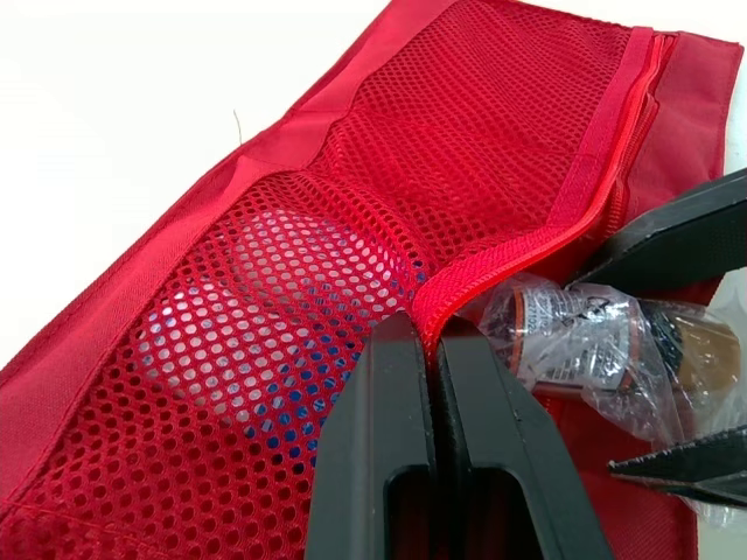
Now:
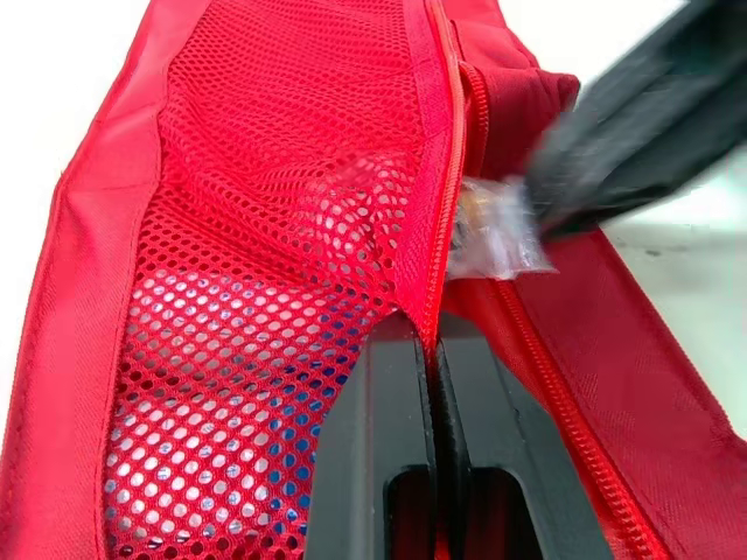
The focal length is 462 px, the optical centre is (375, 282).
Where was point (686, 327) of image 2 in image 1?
out of view
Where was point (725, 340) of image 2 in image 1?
out of view
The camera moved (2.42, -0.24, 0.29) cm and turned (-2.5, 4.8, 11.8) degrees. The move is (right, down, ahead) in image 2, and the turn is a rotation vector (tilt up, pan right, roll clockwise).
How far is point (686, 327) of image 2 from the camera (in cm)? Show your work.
In image 1: out of view, so can't triangulate
Depth by eye ~ 12.1 cm
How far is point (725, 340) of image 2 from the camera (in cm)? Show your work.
In image 1: out of view, so can't triangulate
Depth by eye ~ 11.8 cm
